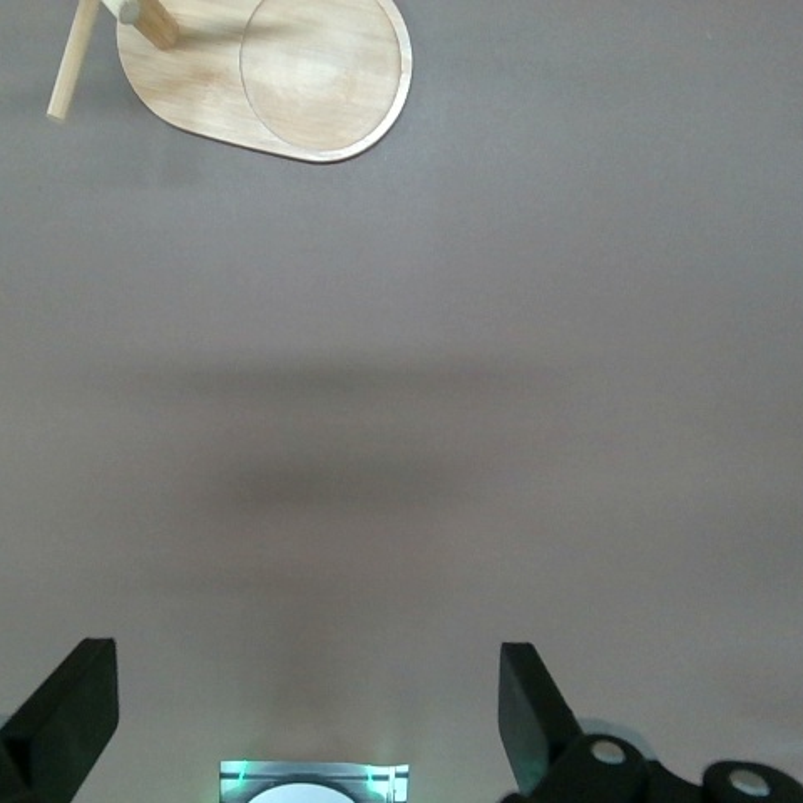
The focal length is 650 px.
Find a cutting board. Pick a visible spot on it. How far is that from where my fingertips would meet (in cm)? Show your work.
Where the fingertips would meet: at (310, 653), depth ≈ 16.4 cm
Cutting board: at (291, 79), depth ≈ 48.0 cm
Ahead = object depth - fingertip depth = 48.0 - 16.4 = 31.6 cm
Right of the fingertips ≈ -3.4 cm
Down from the fingertips ≈ -30.7 cm
Total distance = √(ahead² + right² + down²) = √(31.6² + (-3.4)² + (-30.7)²) = 44.2 cm
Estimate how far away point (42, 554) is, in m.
0.598
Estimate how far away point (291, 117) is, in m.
0.488
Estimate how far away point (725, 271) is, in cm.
52.9
